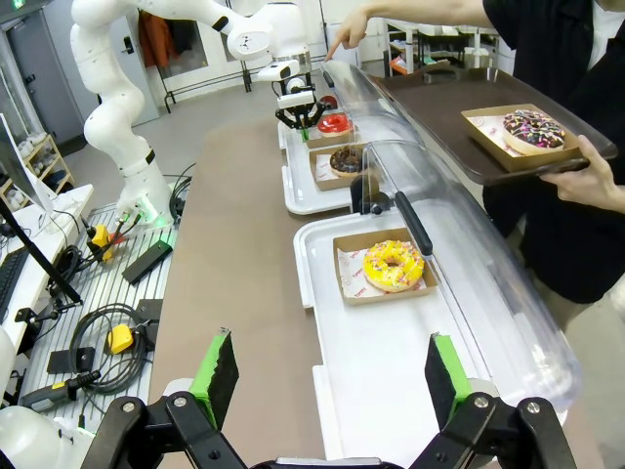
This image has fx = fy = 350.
Between the spot at pixel column 308, row 183 and the spot at pixel column 178, row 208, the nearer to the camera turns out to be the spot at pixel column 308, row 183.
Measured in 3D, the distance from the spot at pixel column 292, row 347 to the spot at pixel column 130, row 378 is 402 millimeters.
Taking depth into account, the spot at pixel column 178, row 208 and the spot at pixel column 469, row 238 are 864 millimeters apart.
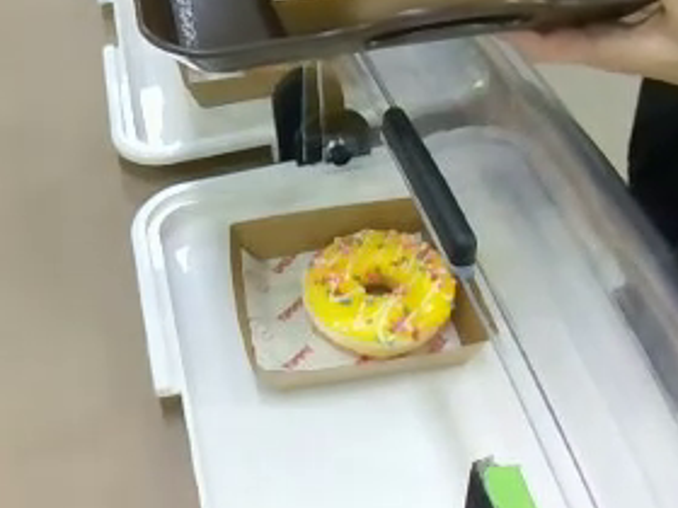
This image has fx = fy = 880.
Between the spot at pixel column 265, row 25 and the spot at pixel column 112, row 134, the nearer to the camera turns out to be the spot at pixel column 265, row 25.
Measured in 3D, the distance from the spot at pixel column 403, row 153 to the spot at pixel column 265, row 25 is 109 millimeters.
Taking depth into account, the spot at pixel column 635, row 366 and the spot at pixel column 119, row 393 are 323 millimeters apart.
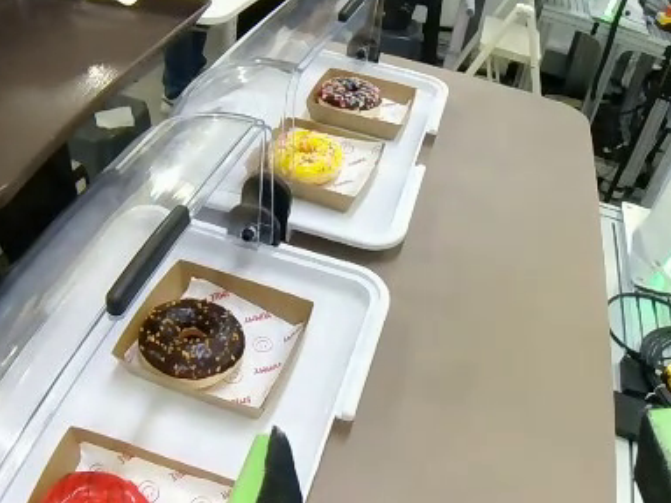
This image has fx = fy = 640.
Between the spot at pixel column 53, row 444 and the spot at pixel column 521, row 28, the nearer to the camera turns out to be the spot at pixel column 53, row 444.
Measured in 3D, the distance from the spot at pixel column 261, row 297 to the spot at pixel column 521, row 28 is 1713 millimeters.
Taking depth into account, the spot at pixel column 21, row 381 and the spot at pixel column 93, row 425 are 198 millimeters apart.
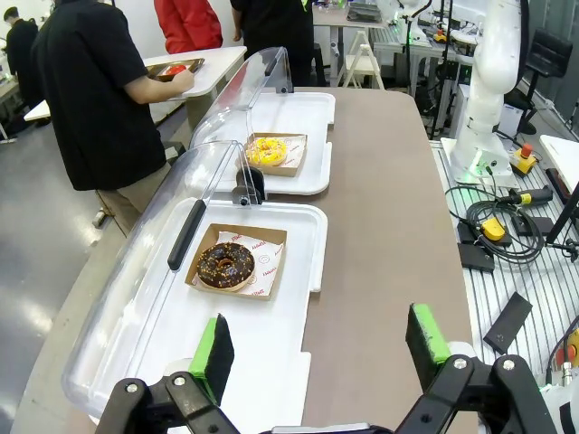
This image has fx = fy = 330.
Between the spot at pixel column 85, row 216 and the spot at pixel column 426, row 363, the nearer to the camera turns out to be the spot at pixel column 426, row 363.
Measured in 3D, the distance from the spot at pixel column 426, row 363 to the spot at pixel column 410, row 380 is 346 millimeters.
Taking depth into account, the spot at pixel column 41, row 141 and the spot at pixel column 217, row 302 are 3788 millimeters apart.
